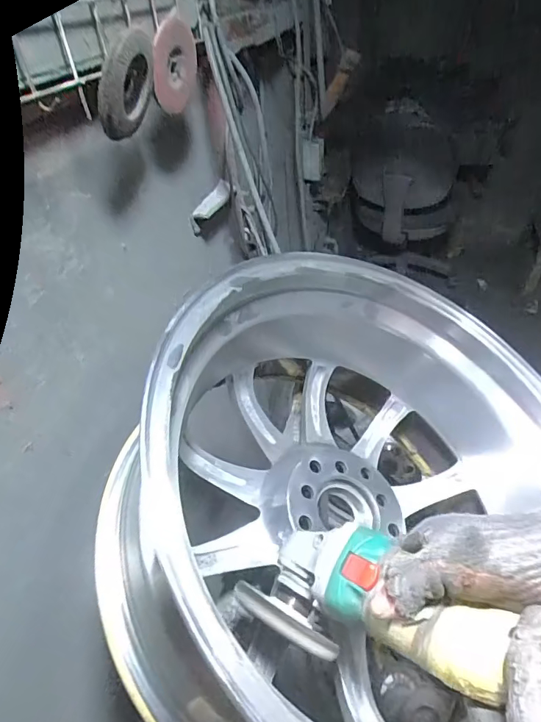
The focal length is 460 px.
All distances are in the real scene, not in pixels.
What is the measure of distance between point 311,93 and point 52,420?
3.236 feet

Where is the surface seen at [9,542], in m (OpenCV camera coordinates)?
(-0.254, 0.177, 0.448)

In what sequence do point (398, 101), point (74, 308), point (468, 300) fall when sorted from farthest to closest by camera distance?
1. point (468, 300)
2. point (398, 101)
3. point (74, 308)

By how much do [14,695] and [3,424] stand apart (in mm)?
292

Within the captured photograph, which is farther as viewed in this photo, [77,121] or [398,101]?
[398,101]

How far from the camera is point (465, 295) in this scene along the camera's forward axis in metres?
1.851

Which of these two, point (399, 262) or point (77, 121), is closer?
point (77, 121)

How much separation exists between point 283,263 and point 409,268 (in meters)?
1.574

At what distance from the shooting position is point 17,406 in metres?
0.452

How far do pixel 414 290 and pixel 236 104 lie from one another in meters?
0.389

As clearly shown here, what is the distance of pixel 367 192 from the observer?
1.593 meters

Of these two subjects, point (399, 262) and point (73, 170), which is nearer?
point (73, 170)

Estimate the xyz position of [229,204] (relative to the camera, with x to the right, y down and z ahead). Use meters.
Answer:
(-0.067, -0.259, 0.758)

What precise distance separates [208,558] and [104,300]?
31.4cm

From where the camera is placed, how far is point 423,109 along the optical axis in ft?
5.164

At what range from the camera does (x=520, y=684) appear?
0.248 metres

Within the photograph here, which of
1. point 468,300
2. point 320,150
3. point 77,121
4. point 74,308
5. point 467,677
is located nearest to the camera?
point 467,677

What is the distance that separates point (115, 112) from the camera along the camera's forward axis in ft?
1.385

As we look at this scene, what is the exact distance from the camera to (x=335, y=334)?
57.5 cm

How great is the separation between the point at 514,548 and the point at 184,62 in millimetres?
562

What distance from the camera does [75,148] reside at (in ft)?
1.500

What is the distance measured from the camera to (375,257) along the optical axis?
1861 millimetres

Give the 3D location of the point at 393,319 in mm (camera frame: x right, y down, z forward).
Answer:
(147, -49, 547)
